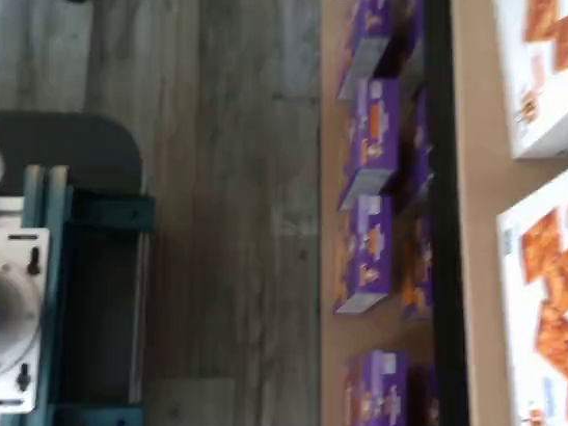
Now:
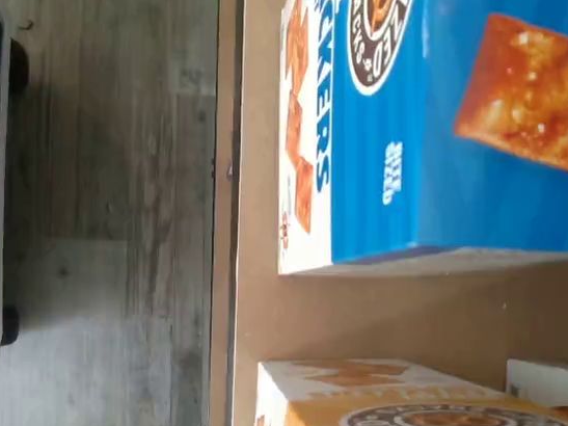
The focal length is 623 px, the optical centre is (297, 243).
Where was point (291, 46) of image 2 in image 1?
[533, 258]
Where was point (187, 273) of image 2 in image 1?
[292, 412]
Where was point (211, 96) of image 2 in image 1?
[312, 235]
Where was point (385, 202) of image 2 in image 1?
out of view
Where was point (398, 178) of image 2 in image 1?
out of view
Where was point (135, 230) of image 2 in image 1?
[242, 368]
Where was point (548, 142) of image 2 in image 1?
out of view
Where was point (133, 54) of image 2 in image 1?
[240, 202]
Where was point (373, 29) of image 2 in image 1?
out of view
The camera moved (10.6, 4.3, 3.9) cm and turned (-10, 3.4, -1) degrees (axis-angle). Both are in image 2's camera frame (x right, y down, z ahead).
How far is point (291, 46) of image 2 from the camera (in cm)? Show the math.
In image 1: (533, 258)
Lens distortion: small
Without the rotation = (533, 258) rotated by (10, -3.4, 1) degrees = (494, 153)
Shift in x = 494 − 291 = 203 px
Pixels from centre = 494 − 297 = 197 px
Depth = (focal length × move right − pixels from centre × move ahead) ÷ shift = (623 × 10.6 − 197 × 3.9) ÷ 203 = (6603.8 − 768.3) ÷ 203 = 5835.5 ÷ 203 = 28.7 cm
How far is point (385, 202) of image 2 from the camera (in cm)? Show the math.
In image 1: out of view, so can't triangulate
Depth ≈ 14.0 cm
